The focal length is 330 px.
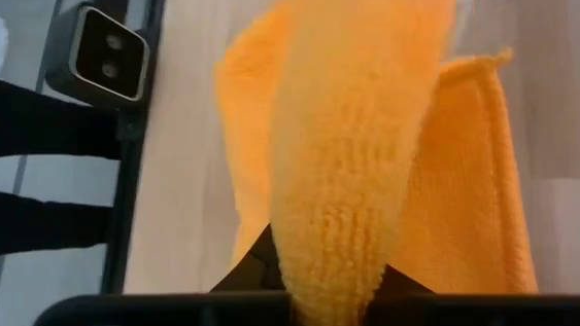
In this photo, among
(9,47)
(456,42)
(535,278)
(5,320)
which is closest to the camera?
(535,278)

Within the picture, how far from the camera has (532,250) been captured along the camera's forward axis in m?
0.116

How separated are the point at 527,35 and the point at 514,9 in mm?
13

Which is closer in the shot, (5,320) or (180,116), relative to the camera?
(180,116)

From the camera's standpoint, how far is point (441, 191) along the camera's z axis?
0.420 feet

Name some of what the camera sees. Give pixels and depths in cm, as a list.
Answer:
- orange towel (357, 144): 6.7 cm

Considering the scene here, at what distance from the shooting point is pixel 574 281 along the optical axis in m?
0.110

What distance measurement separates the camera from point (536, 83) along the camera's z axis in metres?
0.127

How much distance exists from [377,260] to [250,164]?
92 mm

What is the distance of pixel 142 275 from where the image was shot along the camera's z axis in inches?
7.13

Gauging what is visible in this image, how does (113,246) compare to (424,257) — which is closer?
(424,257)

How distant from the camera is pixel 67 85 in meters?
0.171

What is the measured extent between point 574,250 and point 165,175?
0.186 meters

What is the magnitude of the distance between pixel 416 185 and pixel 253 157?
6.9 cm

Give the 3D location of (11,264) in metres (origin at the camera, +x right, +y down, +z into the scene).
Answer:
(-1.299, 0.476, 1.454)

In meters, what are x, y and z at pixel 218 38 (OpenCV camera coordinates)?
(-0.043, -0.076, 0.199)

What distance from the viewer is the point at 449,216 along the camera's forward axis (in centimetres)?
12.5

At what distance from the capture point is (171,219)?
0.598ft
